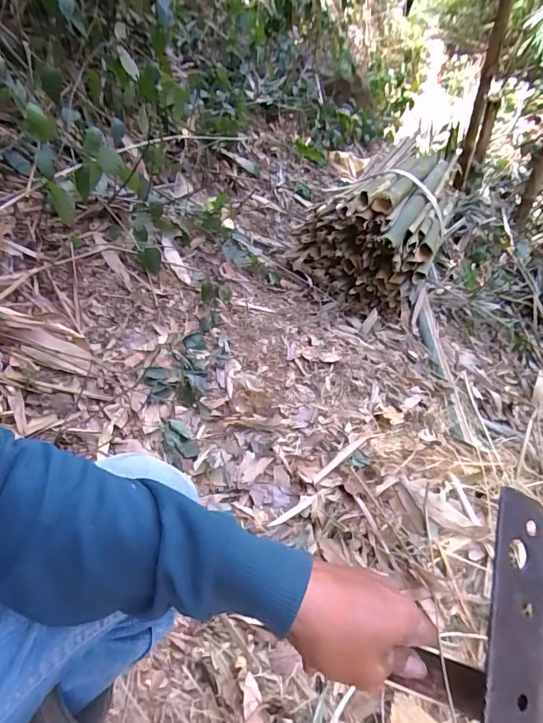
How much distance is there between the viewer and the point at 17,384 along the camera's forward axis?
2.725 ft

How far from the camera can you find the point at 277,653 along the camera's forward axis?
25.35 inches

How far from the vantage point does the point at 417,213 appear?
1.553m

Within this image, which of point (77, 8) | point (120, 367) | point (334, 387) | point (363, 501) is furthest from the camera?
point (77, 8)

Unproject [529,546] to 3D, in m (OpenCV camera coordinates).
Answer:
(0.182, 0.130, 0.315)

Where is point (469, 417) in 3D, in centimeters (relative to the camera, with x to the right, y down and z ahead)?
(54.8, 15.6, 123.8)

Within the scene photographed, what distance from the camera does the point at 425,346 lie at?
4.817 feet

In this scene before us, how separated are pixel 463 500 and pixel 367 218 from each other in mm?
926

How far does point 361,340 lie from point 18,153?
1.077 metres

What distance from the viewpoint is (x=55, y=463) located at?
301 millimetres

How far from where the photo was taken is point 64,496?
28.5 centimetres

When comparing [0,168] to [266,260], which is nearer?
[0,168]

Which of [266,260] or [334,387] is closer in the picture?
[334,387]

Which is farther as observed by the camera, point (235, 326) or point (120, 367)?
point (235, 326)

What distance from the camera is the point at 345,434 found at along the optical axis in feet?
3.290

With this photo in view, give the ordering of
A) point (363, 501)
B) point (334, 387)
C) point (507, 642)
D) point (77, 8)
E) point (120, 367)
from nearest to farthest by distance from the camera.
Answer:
1. point (507, 642)
2. point (363, 501)
3. point (120, 367)
4. point (334, 387)
5. point (77, 8)

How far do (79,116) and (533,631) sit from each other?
1469mm

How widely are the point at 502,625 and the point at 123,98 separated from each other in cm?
164.0

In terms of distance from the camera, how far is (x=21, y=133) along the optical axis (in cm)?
118.1

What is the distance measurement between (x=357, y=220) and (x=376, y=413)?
2.332 feet

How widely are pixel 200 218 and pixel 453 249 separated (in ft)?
4.745

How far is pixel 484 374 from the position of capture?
1610mm

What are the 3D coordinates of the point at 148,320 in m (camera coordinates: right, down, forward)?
(-0.303, -0.100, 1.099)
